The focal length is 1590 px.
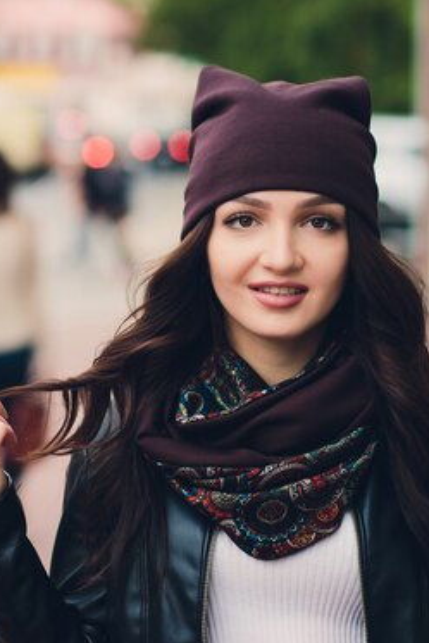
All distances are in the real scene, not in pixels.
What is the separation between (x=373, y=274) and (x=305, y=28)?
82.4 feet

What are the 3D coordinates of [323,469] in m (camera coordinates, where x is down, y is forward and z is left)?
(0.19, 2.08, -0.14)

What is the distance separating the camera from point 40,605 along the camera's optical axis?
2024 millimetres

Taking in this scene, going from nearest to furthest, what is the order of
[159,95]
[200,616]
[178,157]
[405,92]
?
[200,616] < [405,92] < [178,157] < [159,95]

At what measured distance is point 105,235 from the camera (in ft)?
81.3

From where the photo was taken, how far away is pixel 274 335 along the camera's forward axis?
6.90ft

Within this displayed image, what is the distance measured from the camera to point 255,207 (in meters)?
2.10

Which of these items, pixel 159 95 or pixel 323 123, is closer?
pixel 323 123

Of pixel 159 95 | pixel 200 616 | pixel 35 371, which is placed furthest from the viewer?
pixel 159 95

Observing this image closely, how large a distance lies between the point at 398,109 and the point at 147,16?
1583cm

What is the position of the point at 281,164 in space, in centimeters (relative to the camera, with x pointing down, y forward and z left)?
(-20, 208, -9)

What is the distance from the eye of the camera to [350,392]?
7.03 ft

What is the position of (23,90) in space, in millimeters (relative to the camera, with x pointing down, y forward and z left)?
(-7716, 53422, 6388)

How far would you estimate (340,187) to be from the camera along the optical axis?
6.87 feet

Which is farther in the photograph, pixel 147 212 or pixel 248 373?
pixel 147 212

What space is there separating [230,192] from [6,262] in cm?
546

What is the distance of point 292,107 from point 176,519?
0.57 m

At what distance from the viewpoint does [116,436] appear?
7.17 ft

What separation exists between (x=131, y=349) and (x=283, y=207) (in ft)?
1.03

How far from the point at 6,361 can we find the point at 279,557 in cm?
556

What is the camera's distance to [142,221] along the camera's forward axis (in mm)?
28204

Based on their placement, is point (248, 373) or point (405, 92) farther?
point (405, 92)

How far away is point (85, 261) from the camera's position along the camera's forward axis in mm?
21084
